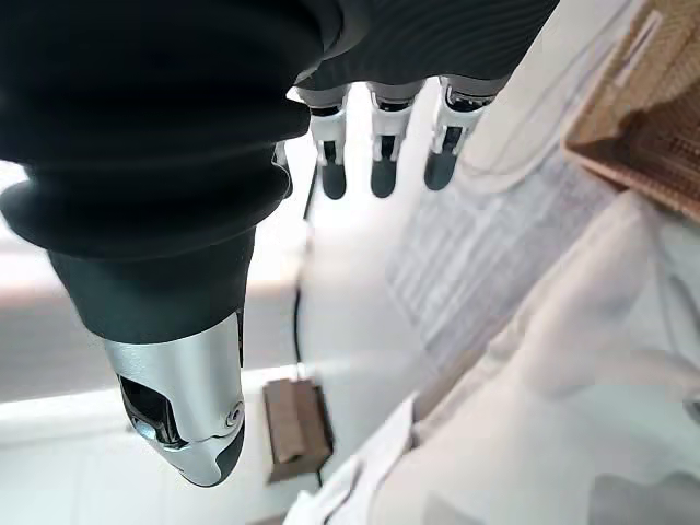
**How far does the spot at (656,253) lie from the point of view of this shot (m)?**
Its depth is about 0.389m.

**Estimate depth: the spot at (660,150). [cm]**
Maybe 47.1cm.

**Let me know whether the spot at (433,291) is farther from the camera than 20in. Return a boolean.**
True

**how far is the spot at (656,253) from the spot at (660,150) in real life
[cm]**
About 18.9cm apart.

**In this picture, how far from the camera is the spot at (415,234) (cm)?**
Roughly 120.5cm from the viewpoint.

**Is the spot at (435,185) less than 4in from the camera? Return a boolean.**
False

